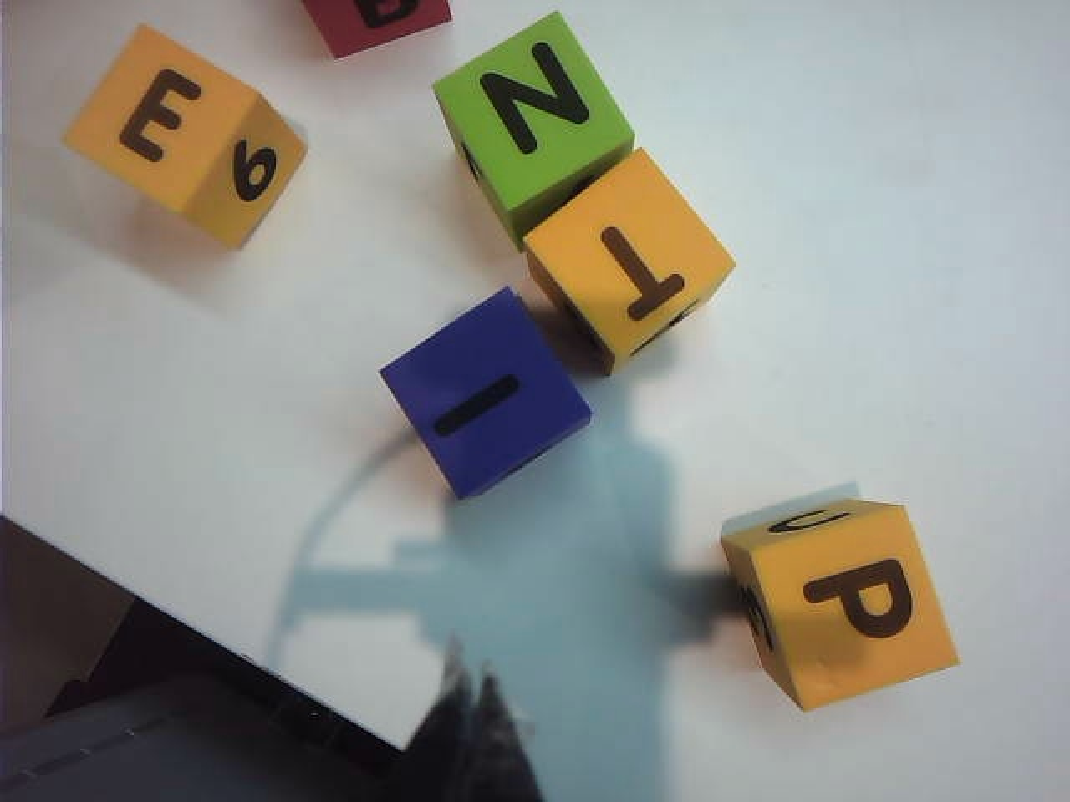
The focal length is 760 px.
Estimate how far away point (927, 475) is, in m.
0.286
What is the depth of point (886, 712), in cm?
27.9
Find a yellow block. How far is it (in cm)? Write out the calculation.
Position in the image: (184, 136)
Edges: (151, 198), (230, 73)
Span in pixels = sqrt((230 - 151)^2 + (198 - 73)^2) = 148 px
Physical span: about 5.0 cm
Distance = focal length * physical span / span in pixels = 760 * 5.0 / 148 = 25.7 cm
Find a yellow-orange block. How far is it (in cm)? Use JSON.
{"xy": [845, 600], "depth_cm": 23.5}
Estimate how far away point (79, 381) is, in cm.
30.1
